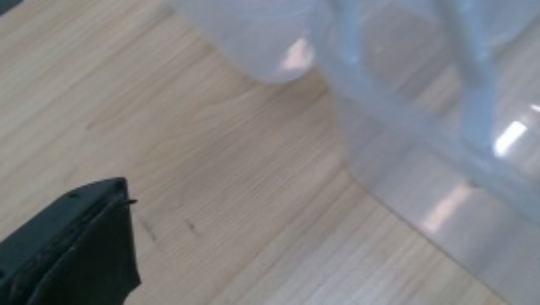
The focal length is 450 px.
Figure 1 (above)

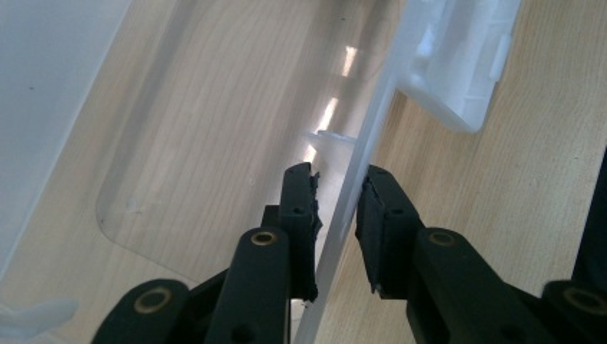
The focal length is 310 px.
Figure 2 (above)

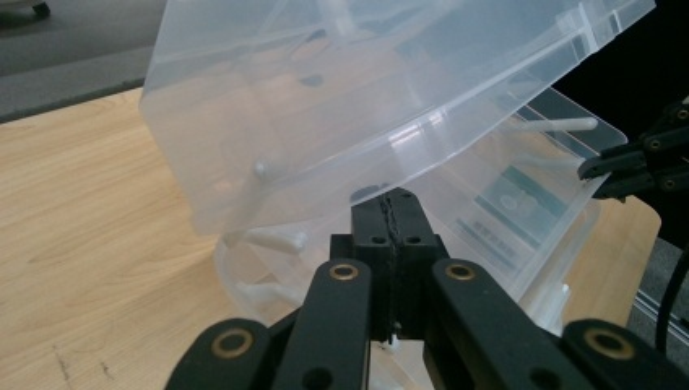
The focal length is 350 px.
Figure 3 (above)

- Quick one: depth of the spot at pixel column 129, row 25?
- About 1.501 m.
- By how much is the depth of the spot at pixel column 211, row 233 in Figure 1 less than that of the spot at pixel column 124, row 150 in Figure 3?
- 0.126 m.
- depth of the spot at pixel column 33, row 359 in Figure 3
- About 0.254 m.
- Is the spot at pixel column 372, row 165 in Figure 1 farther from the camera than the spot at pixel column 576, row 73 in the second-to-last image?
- Yes.
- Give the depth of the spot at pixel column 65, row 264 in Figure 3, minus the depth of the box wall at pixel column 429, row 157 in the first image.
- 0.046 m.
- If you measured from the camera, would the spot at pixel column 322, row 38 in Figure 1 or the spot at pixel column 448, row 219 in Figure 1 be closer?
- The spot at pixel column 448, row 219 in Figure 1.
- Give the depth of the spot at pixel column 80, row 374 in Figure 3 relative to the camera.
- About 0.254 m.
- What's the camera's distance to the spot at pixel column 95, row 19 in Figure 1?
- About 0.386 m.
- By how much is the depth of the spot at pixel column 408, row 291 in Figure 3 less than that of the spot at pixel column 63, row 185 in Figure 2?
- 0.153 m.
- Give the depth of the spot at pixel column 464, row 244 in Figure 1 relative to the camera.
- About 0.224 m.
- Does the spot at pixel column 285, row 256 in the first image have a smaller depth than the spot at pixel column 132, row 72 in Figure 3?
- Yes.
